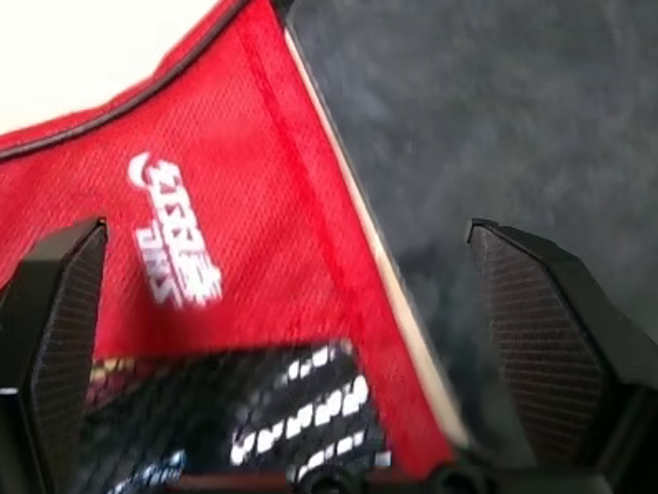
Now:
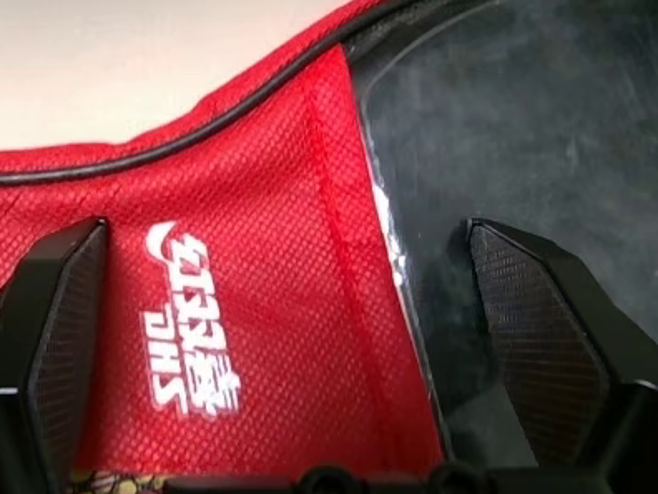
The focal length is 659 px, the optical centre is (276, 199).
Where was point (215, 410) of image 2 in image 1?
[203, 299]
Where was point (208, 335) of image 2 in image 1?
[189, 239]
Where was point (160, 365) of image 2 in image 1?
[154, 269]
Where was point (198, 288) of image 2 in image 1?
[176, 203]
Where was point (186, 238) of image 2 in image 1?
[161, 164]
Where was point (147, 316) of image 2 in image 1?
[138, 233]
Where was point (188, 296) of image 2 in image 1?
[169, 211]
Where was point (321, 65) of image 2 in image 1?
[251, 11]
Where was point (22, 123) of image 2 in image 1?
[32, 112]
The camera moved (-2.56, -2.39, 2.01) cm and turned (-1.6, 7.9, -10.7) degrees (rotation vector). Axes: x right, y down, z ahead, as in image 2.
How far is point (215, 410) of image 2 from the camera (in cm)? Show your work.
In image 1: (203, 299)
Lens distortion: small
Without the rotation = (203, 299) rotated by (1.6, -7.9, 10.7) degrees = (94, 259)
Disparity in y = 259 - 410 = -151 px
Pixels from centre = 259 - 199 = 60 px
Depth = (focal length * move down - pixels from centre * move ahead) / disparity = (659 * (-2.39) - 60 * 2.01) / (-151) = (-1575.01 - 120.6) / (-151) = -1695.61 / (-151) = 11.2 cm
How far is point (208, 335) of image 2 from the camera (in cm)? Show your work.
In image 1: (189, 239)
Lens distortion: small
Without the rotation = (189, 239) rotated by (1.6, -7.9, 10.7) degrees = (90, 196)
Disparity in y = 196 - 335 = -139 px
Pixels from centre = 196 - 199 = -3 px
Depth = (focal length * move down - pixels from centre * move ahead) / disparity = (659 * (-2.39) - (-3) * 2.01) / (-139) = (-1575.01 - (-6.03)) / (-139) = -1568.98 / (-139) = 11.3 cm
